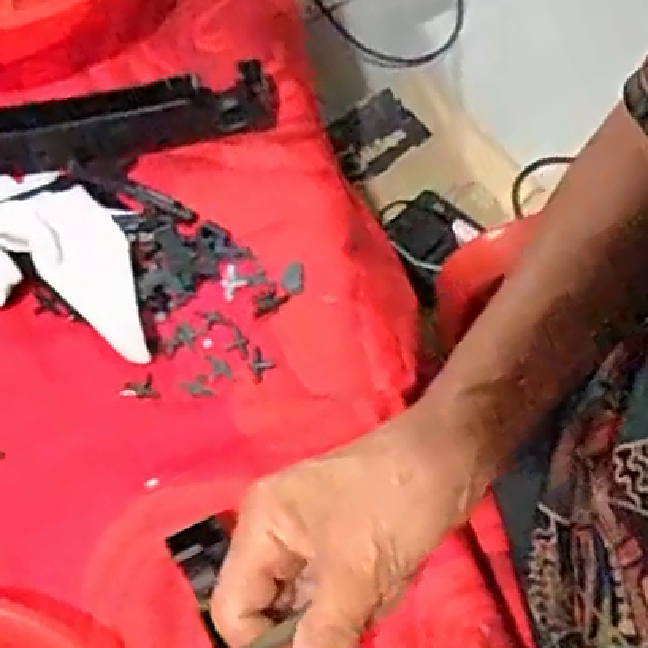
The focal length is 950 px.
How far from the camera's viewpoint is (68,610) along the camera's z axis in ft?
1.413

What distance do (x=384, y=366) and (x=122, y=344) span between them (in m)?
0.132

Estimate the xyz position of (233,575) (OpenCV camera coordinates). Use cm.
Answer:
(-3.2, 9.0, 33.6)

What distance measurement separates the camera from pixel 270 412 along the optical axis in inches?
18.46

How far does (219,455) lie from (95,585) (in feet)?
0.268

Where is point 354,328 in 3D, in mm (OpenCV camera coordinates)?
(16, 3, 489)

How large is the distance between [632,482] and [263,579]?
0.140m

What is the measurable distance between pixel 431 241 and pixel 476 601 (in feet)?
1.560

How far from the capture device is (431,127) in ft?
3.192

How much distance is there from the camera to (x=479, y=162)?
0.920 metres

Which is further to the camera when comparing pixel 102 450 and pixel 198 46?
pixel 198 46

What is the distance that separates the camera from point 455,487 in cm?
33.1

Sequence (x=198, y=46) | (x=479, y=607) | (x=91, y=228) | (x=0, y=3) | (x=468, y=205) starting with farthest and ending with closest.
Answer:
1. (x=468, y=205)
2. (x=0, y=3)
3. (x=198, y=46)
4. (x=91, y=228)
5. (x=479, y=607)

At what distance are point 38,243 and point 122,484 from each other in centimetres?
13.0

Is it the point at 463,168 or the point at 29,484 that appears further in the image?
the point at 463,168

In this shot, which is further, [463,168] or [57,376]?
[463,168]

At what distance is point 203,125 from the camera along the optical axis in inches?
22.19

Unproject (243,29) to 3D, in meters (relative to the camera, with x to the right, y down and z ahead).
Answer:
(-0.045, -0.173, 0.601)

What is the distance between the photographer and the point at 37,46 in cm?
58.4

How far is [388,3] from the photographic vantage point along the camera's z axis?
1.396 m

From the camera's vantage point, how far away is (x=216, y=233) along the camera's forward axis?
0.530 metres

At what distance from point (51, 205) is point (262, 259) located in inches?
4.38

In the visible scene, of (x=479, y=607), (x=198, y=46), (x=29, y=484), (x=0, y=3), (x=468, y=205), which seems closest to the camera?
(x=479, y=607)
